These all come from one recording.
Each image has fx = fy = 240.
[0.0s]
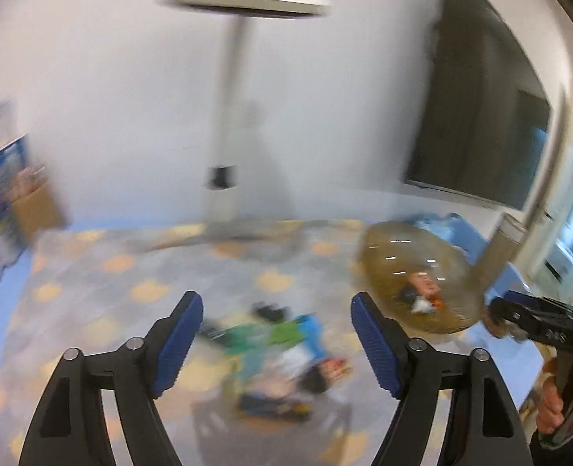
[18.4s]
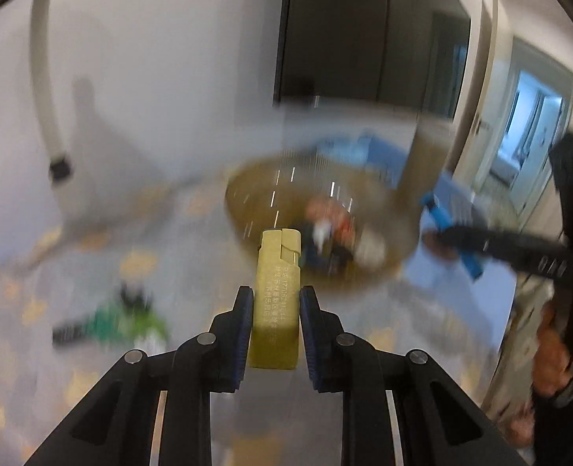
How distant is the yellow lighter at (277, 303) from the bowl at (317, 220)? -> 10.1 inches
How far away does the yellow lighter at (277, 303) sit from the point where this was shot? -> 4.6 inches
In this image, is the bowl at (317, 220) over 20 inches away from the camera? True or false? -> False
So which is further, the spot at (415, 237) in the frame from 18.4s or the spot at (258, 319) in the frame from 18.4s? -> The spot at (415, 237) in the frame from 18.4s
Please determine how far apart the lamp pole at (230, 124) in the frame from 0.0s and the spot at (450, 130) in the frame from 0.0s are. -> 16.8 inches
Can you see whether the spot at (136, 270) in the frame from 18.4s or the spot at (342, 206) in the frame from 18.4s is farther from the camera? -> The spot at (342, 206) in the frame from 18.4s
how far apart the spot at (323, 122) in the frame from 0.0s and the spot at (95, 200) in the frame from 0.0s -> 18.6 inches
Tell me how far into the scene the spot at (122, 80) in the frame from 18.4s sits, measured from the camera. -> 9.8 inches
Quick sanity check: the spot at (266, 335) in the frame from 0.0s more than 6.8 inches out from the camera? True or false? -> True
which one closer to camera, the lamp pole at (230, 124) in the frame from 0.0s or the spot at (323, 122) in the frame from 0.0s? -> The lamp pole at (230, 124) in the frame from 0.0s
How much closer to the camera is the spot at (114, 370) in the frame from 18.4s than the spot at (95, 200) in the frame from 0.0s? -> 12.2 inches
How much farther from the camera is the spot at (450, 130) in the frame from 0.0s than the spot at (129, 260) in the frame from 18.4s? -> 4.2 inches
